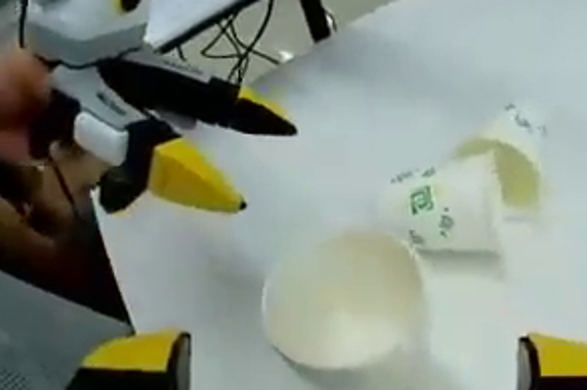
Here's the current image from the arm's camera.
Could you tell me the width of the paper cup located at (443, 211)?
0.058 m
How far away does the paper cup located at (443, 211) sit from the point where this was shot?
0.266 m
